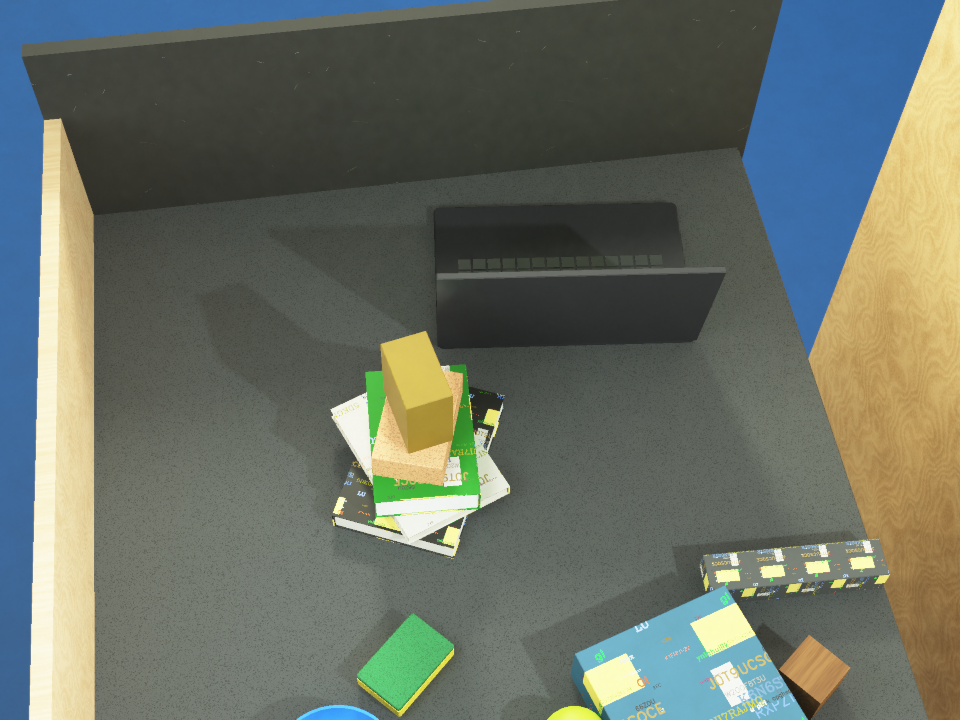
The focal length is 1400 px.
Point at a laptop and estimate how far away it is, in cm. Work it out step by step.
Pixel: (566, 293)
Edge pixels: (435, 278), (725, 270)
Span in pixels = sqrt((725 - 435)^2 + (278 - 270)^2) = 290 px
Physical span: about 32.3 cm
Depth = focal length * physical span / span in pixels = 1400 * 32.3 / 290 = 155.9 cm
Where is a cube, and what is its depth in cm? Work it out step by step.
Pixel: (812, 675)
Edge pixels: (794, 695), (829, 652)
Span in pixels = sqrt((829 - 794)^2 + (695 - 652)^2) = 55 px
Physical span: about 5.9 cm
Depth = focal length * physical span / span in pixels = 1400 * 5.9 / 55 = 150.2 cm
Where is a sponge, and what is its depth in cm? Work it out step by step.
Pixel: (405, 664)
Edge pixels: (376, 698), (435, 630)
Span in pixels = sqrt((435 - 376)^2 + (698 - 630)^2) = 90 px
Physical span: about 9.6 cm
Depth = focal length * physical span / span in pixels = 1400 * 9.6 / 90 = 149.3 cm
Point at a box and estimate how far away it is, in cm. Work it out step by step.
Pixel: (796, 570)
Edge pixels: (700, 580), (885, 562)
Span in pixels = sqrt((885 - 700)^2 + (580 - 562)^2) = 186 px
Physical span: about 20.6 cm
Depth = focal length * physical span / span in pixels = 1400 * 20.6 / 186 = 155.1 cm
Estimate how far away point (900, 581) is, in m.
2.171
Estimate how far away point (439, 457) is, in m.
1.525
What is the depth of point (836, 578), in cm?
154.1
